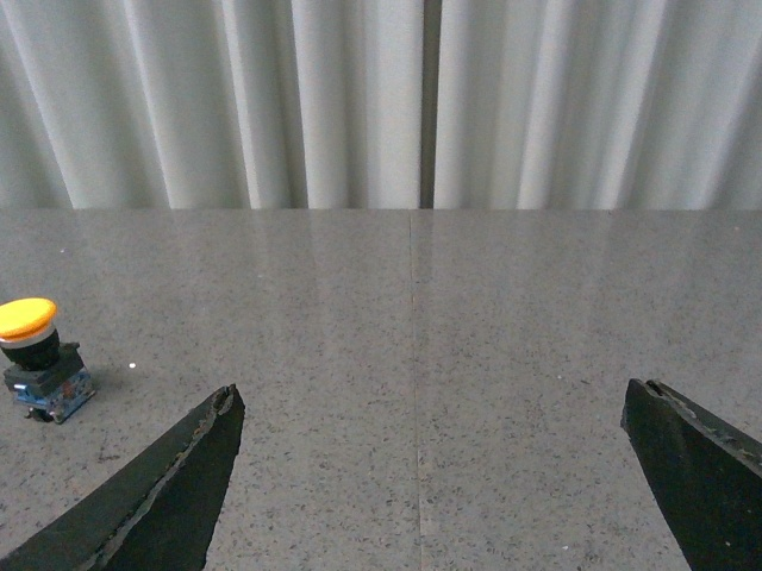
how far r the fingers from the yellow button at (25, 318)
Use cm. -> Approximately 30 cm.
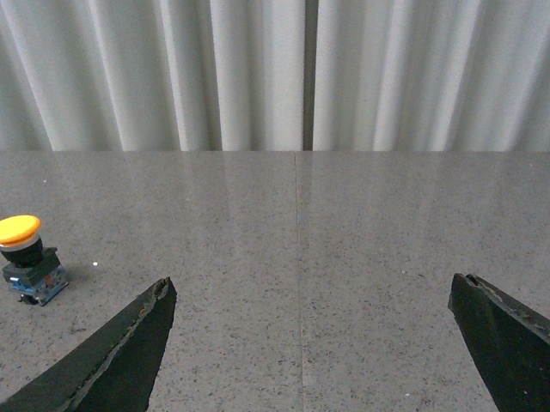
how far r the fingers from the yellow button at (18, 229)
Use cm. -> Approximately 30 cm.
